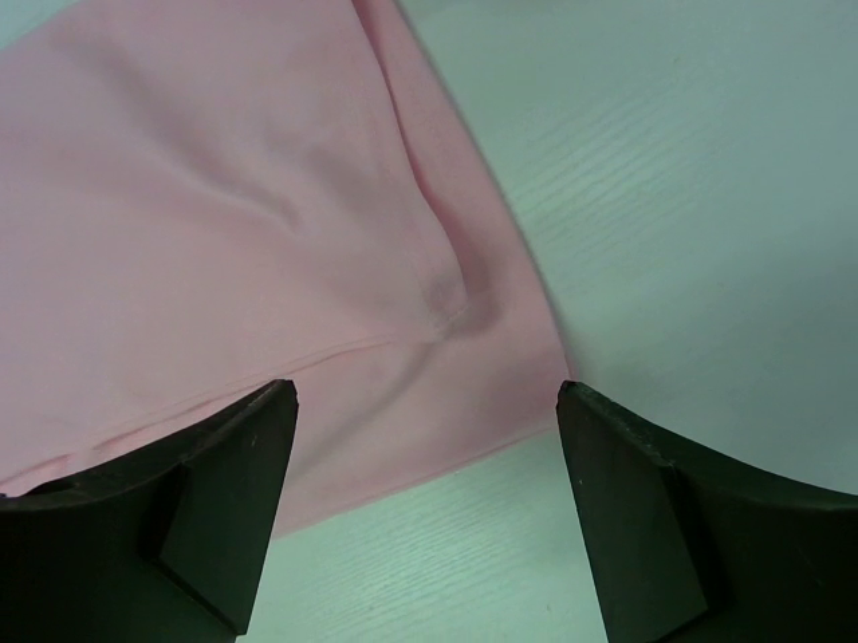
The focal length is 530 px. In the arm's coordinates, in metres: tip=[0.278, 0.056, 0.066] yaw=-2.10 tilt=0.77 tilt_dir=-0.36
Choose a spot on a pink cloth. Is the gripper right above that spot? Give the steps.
Pink cloth: at (248, 193)
Going straight down, the gripper lands at: (453, 354)
Error right in the image ~ -0.088 m
Error up in the image ~ 0.067 m
Image right, in the arm's axes = (cos(yaw), sin(yaw)) = (cos(-2.10), sin(-2.10)) = (-0.505, -0.863)
Image up, in the arm's axes = (-sin(yaw), cos(yaw)) = (0.863, -0.505)
Move = error right * image right + error up * image up = -0.088 * (-0.505, -0.863) + 0.067 * (0.863, -0.505) = (0.102, 0.042) m
Goal = tip + move = (0.278, 0.056) + (0.102, 0.042) = (0.380, 0.098) m
Distance to move = sqrt(0.102**2 + 0.042**2) = 0.110 m
Lined up (within 0.02 m)? 0.110 >= 0.02, so no
